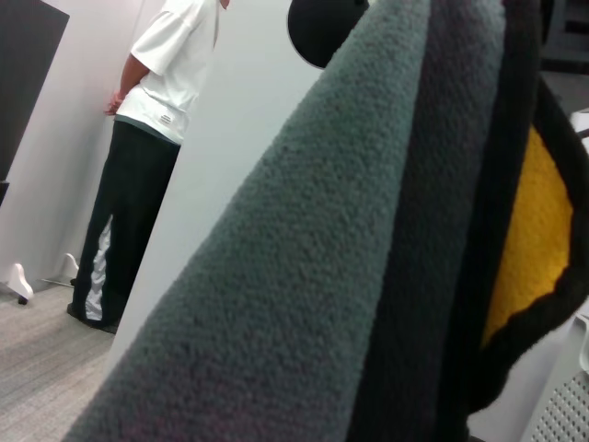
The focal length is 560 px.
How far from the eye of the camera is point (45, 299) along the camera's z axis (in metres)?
2.314

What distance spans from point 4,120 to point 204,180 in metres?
0.396

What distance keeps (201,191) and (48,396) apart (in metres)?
1.380

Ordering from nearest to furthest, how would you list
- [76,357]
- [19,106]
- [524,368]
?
[524,368]
[19,106]
[76,357]

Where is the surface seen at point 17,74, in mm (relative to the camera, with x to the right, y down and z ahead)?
(-425, -222, 844)

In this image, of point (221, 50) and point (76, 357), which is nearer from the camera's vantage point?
point (221, 50)

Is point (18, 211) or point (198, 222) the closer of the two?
point (198, 222)

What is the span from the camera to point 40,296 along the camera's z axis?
233.5 cm

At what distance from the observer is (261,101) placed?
25.88 inches

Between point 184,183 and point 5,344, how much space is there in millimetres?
1587

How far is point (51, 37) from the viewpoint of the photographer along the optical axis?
2.932ft

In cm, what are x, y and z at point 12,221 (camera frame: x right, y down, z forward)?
(-112.2, -0.3, 219.2)

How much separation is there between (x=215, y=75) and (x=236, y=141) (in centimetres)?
8.5

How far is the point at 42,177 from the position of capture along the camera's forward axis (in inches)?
88.19

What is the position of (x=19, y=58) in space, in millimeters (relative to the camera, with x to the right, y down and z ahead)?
(-417, -244, 836)

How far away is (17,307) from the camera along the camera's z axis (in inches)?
86.02

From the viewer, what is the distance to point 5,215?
215.0cm

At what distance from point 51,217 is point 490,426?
7.111ft

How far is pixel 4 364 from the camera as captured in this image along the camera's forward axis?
181.9cm

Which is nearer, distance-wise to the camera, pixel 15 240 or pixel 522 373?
pixel 522 373

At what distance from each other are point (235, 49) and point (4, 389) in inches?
59.33

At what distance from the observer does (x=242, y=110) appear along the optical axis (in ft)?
2.170

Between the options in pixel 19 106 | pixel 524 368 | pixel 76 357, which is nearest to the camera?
pixel 524 368
